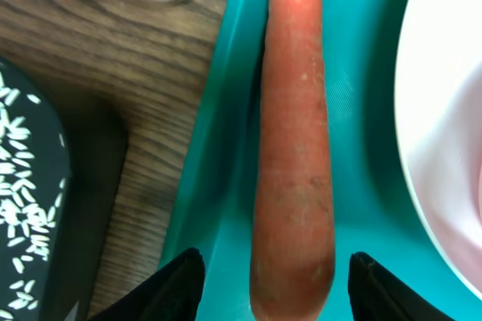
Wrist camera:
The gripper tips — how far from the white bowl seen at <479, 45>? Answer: 10 cm
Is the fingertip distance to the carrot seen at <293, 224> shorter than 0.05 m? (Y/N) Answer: Y
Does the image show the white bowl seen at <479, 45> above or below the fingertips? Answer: above
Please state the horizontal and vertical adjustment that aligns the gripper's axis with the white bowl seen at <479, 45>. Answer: 7 cm to the right and 6 cm up
